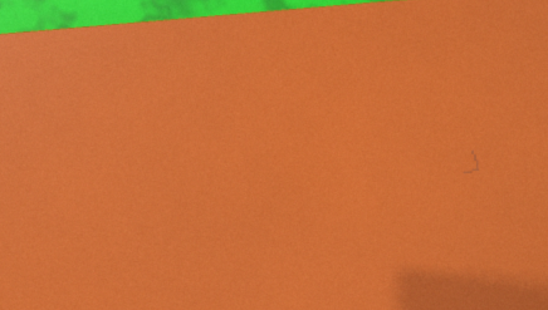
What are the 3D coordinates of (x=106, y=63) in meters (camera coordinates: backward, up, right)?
(-0.197, 0.023, -0.042)

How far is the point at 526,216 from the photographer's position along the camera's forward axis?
0.665 ft

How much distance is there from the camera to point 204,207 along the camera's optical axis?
207mm

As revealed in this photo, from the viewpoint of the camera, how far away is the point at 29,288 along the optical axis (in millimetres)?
218

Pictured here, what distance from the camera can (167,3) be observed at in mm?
194

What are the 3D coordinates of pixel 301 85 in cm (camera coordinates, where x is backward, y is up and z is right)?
(-19.6, 1.8, 0.7)

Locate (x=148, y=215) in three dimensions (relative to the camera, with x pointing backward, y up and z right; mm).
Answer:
(-209, -16, -34)

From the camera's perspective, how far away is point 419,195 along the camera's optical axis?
0.20 meters

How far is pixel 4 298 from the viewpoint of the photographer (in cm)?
21.9

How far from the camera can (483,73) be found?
19.2 cm

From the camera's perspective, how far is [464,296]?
0.21 meters

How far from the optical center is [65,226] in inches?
8.32
